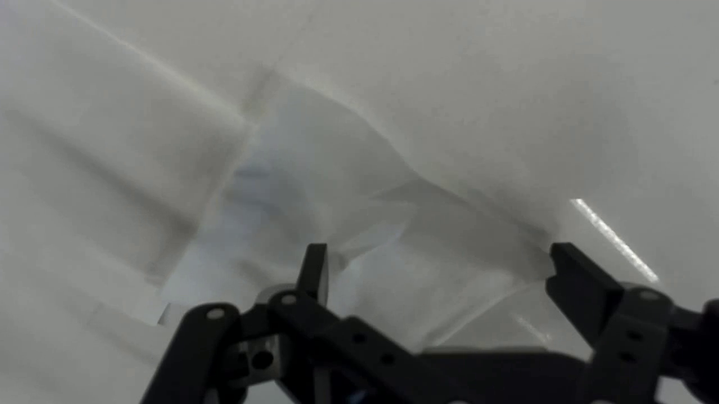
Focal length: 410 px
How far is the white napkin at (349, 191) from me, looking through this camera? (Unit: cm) Approx. 16.2 centimeters
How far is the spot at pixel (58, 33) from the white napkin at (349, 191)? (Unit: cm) Approx. 11.3 centimeters
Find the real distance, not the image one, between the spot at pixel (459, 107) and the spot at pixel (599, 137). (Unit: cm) Approx. 4.9 centimeters
